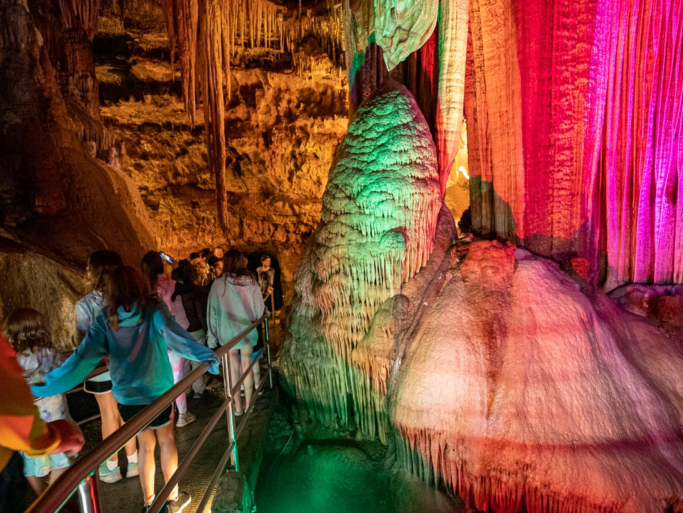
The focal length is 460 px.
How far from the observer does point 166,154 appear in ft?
34.2

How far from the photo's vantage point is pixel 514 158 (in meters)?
4.30

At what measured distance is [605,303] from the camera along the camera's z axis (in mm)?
3916

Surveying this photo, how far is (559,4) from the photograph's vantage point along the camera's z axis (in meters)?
3.96

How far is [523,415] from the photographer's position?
126 inches

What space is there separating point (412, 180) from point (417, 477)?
2.41 m

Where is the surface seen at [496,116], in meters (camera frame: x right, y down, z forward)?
(1.52, -1.38, 4.39)

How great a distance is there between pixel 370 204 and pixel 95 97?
632 centimetres

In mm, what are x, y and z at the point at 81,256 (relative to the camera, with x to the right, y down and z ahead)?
(-2914, 2, 5399)

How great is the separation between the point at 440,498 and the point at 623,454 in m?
1.34

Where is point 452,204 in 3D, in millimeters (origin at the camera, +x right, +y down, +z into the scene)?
(3157, -1457, 12754)

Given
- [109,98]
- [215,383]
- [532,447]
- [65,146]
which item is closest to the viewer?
[532,447]

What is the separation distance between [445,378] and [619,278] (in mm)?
2366

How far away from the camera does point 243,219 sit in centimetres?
1093

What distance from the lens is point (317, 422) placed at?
167 inches

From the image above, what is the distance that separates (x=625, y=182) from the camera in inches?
172

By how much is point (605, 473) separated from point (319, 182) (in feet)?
27.9

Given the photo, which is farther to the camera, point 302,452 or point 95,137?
point 95,137

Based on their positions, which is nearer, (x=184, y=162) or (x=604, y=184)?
(x=604, y=184)

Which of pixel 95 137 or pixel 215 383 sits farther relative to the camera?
pixel 95 137

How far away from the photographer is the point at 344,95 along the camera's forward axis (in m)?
9.77

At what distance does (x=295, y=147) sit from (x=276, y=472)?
25.2 feet

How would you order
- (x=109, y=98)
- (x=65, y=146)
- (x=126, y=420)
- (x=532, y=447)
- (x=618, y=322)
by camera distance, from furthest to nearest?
(x=109, y=98) → (x=65, y=146) → (x=618, y=322) → (x=532, y=447) → (x=126, y=420)
